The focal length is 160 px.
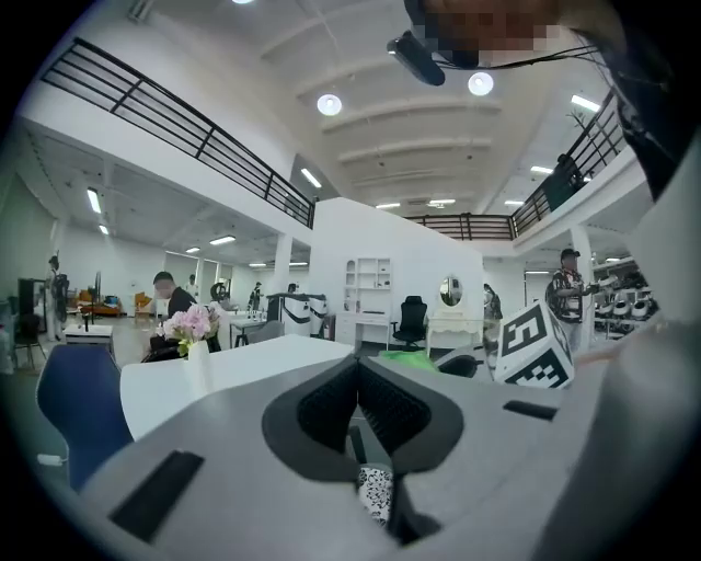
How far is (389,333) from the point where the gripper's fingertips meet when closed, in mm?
3165

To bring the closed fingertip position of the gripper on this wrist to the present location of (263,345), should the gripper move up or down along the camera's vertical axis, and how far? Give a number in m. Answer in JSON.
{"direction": "down", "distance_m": 0.376}

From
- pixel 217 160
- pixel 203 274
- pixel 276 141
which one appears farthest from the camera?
pixel 203 274

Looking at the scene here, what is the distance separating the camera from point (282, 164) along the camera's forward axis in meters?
3.222

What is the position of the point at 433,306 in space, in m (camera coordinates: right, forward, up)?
(1.528, 2.941, -0.525)

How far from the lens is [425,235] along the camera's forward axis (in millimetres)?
3142

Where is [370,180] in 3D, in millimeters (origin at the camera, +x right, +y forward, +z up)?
(714, 6007, 3943)

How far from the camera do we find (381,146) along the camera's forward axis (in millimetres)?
4491

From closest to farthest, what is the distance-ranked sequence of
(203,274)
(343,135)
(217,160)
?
(217,160)
(343,135)
(203,274)

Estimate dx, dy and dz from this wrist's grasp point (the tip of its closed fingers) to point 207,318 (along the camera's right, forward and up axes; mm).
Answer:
(-405, 250, -55)

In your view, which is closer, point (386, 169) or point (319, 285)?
point (319, 285)

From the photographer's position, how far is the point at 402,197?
6.860 m

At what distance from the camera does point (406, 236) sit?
10.653ft

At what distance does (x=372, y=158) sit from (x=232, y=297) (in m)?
7.789

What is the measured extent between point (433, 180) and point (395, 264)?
486.6 cm

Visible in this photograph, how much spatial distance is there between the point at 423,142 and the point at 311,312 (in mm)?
5839

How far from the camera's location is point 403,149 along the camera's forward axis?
438.3 centimetres

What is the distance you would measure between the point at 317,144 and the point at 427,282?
4.776 metres

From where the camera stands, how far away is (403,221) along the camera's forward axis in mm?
3307

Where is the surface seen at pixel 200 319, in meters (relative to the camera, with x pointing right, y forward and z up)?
(-0.399, 0.337, -0.107)

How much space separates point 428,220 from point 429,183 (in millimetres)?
2563

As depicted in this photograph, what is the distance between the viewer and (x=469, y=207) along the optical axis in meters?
6.642

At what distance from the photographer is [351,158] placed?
16.117ft

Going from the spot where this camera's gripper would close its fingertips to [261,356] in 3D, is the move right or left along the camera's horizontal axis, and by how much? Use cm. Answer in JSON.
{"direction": "left", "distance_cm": 49.4}

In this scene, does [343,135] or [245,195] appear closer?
[245,195]

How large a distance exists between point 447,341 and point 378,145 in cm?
588.4
